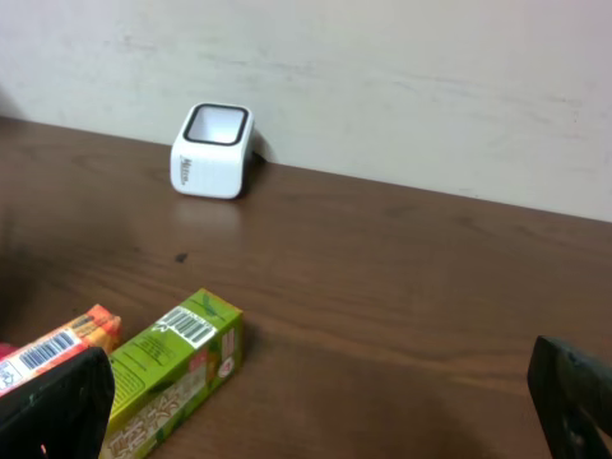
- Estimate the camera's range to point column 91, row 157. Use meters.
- approximately 0.579 m
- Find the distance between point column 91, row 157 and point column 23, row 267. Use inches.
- approximately 10.0 in
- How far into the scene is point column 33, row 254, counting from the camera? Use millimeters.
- approximately 385 mm
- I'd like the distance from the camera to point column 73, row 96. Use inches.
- approximately 25.1 in
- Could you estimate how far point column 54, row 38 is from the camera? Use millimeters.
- approximately 600 mm
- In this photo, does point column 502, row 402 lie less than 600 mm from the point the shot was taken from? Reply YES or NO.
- YES
